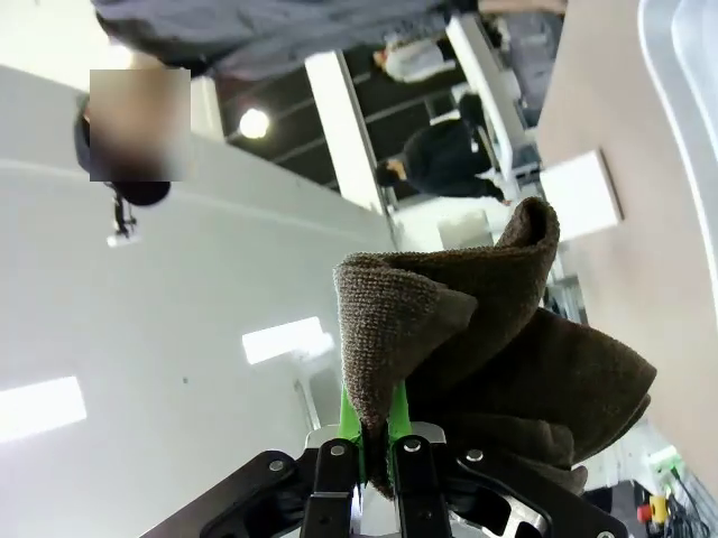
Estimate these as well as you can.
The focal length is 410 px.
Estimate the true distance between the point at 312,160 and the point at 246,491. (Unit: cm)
About 660.2 cm.
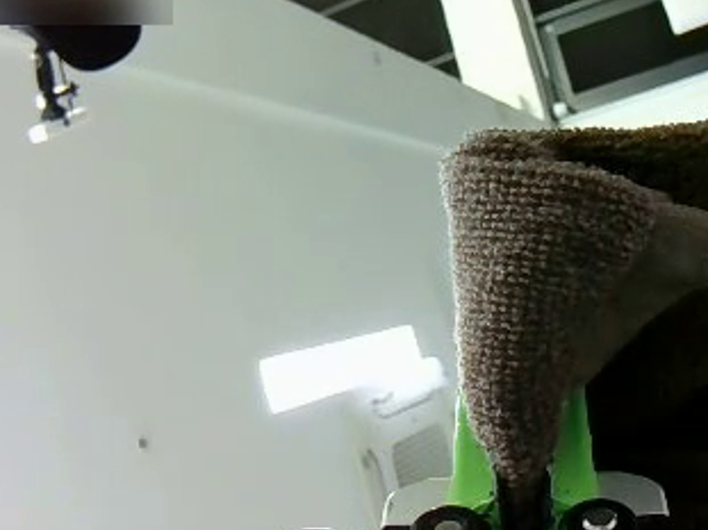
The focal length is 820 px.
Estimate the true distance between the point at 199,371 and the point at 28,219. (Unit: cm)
About 67.9 cm.
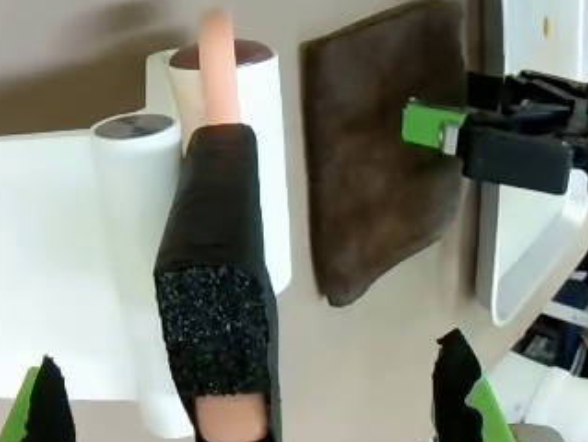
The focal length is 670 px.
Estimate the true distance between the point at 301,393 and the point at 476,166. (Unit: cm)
About 18.3 cm.
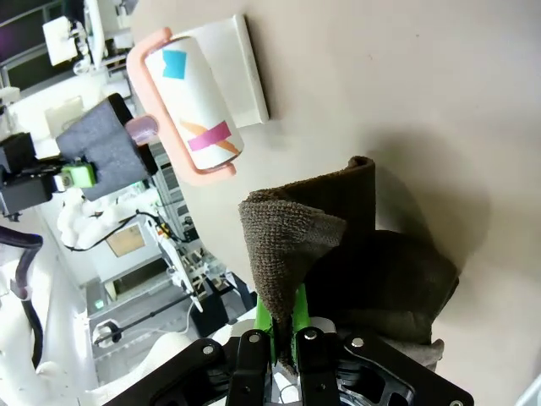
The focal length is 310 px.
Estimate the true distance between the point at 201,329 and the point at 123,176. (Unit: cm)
About 272.8 cm.
